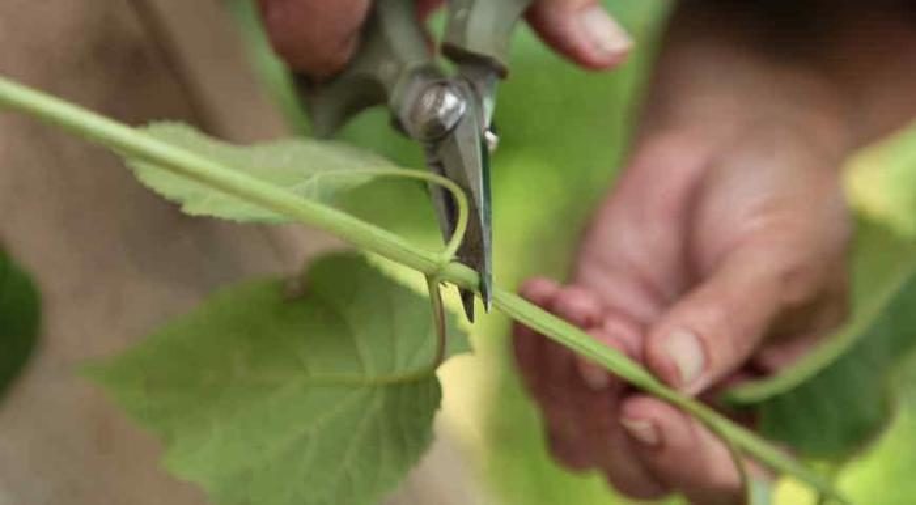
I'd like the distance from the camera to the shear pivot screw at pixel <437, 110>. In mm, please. 400 millimeters
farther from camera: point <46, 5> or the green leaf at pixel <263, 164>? Point <46, 5>
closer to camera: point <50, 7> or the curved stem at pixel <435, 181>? The curved stem at pixel <435, 181>
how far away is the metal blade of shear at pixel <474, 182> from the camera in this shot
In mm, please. 391 millimeters
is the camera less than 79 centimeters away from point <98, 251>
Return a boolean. True
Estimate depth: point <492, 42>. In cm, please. 41.0 centimeters
